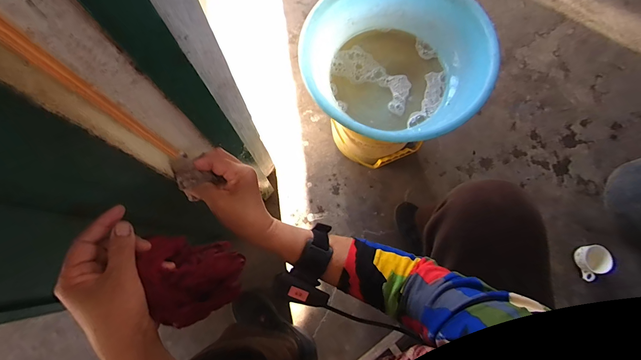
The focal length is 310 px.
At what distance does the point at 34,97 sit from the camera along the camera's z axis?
18.2 centimetres

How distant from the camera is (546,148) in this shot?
2.941ft

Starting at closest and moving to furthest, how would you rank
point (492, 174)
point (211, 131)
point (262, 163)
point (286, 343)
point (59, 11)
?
point (59, 11) < point (211, 131) < point (286, 343) < point (262, 163) < point (492, 174)

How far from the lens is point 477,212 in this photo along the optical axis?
0.402 m

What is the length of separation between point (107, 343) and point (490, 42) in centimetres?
68.9

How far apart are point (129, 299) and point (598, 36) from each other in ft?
4.469

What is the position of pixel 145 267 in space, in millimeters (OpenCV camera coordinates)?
(-169, 85, 299)

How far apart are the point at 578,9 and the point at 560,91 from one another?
344 millimetres

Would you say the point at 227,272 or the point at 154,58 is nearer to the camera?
the point at 154,58

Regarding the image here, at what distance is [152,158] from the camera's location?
1.048 ft

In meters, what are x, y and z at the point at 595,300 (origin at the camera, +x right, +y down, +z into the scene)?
(0.738, 0.323, 0.827)

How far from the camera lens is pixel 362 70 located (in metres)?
0.651

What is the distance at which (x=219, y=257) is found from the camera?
0.371 m

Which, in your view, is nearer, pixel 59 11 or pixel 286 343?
pixel 59 11

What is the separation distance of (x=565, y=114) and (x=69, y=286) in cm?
118.1

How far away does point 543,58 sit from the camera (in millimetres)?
956

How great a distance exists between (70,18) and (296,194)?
68.2 cm

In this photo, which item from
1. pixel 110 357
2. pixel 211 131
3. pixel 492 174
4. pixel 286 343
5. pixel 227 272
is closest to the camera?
pixel 110 357

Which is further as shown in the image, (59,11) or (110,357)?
(110,357)

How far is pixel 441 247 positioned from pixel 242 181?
0.288 metres

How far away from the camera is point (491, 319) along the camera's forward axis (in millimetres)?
266

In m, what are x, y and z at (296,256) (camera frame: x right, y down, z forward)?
(-0.029, 0.094, 0.377)

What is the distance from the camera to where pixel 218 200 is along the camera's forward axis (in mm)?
350
